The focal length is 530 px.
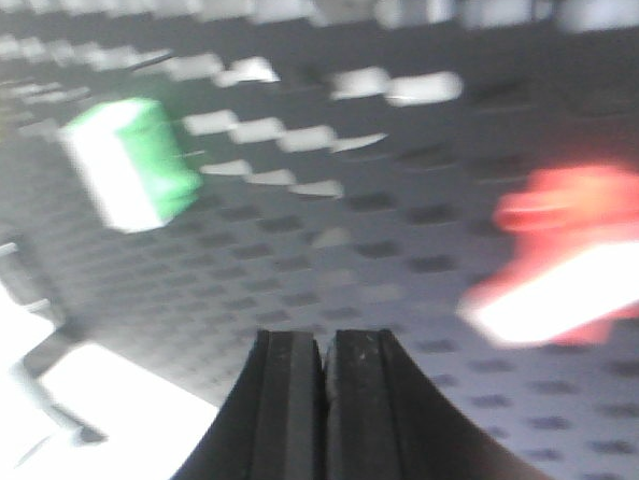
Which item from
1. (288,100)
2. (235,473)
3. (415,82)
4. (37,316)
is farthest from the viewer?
(37,316)

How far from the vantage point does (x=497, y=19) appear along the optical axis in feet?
0.358

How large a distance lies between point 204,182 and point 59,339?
0.800ft

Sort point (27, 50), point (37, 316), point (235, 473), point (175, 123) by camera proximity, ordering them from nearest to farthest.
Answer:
point (235, 473) → point (175, 123) → point (27, 50) → point (37, 316)

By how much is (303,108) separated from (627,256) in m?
0.089

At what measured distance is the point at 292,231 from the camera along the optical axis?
181 millimetres

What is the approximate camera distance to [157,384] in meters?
0.329

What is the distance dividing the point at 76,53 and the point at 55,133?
0.053 meters

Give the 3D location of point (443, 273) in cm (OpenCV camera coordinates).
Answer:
(3.6, 1.0, 15.6)

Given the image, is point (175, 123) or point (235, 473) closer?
point (235, 473)

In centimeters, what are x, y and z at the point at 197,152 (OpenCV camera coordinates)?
(-4.2, -3.0, 18.3)

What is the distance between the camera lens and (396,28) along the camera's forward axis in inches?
4.76

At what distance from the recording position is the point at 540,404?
165 millimetres

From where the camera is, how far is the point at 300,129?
5.97 inches

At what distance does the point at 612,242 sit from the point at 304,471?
0.302 ft

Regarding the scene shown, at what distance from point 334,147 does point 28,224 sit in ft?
0.766

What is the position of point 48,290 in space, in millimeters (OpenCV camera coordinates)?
(-176, 33, 351)

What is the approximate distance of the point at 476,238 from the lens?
14.3 cm

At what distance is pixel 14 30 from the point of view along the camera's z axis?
202 mm

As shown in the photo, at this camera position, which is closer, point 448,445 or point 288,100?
point 448,445

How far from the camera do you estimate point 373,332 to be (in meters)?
0.115

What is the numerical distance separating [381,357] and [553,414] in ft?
0.317

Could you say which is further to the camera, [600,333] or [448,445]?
[600,333]
